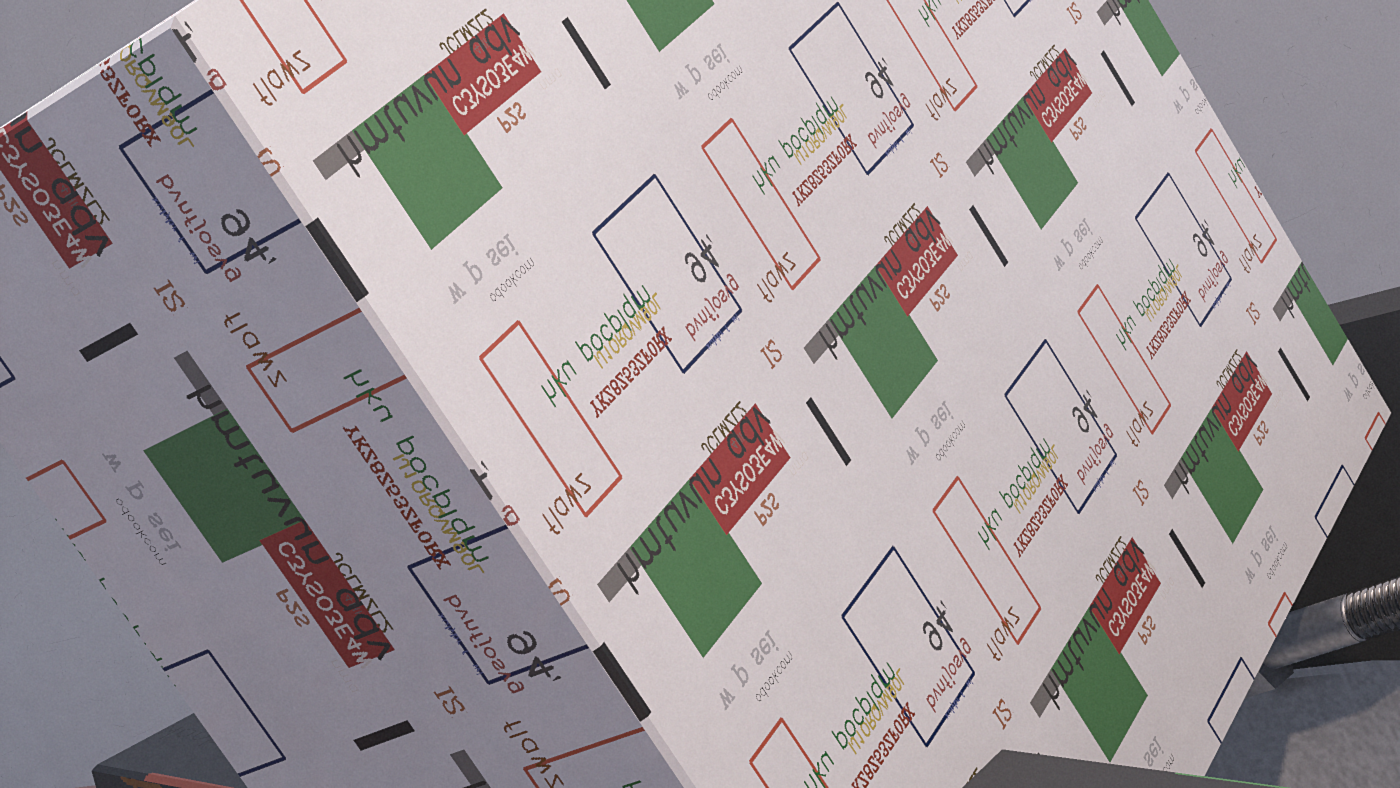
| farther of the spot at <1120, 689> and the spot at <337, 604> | spot at <1120, 689> |
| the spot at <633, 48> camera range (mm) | 352 |
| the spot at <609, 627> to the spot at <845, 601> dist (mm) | 44 |
